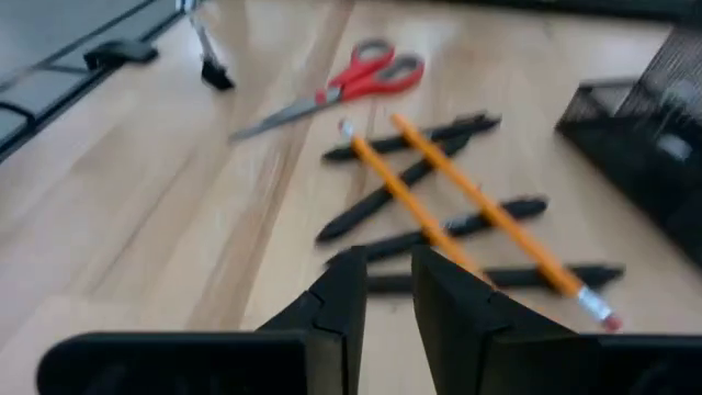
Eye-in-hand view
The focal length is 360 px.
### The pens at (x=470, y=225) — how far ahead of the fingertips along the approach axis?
Roughly 0.08 meters ahead of the tips.

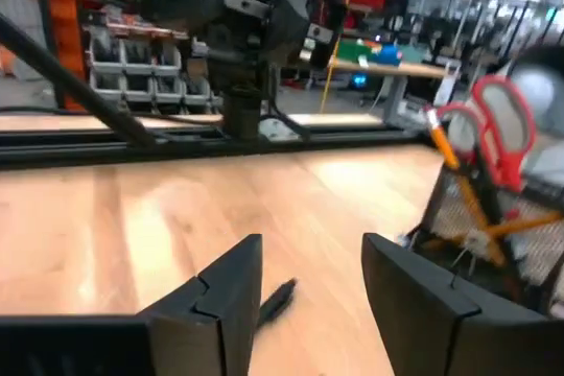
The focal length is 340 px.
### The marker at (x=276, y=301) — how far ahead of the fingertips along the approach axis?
Roughly 0.11 meters ahead of the tips.

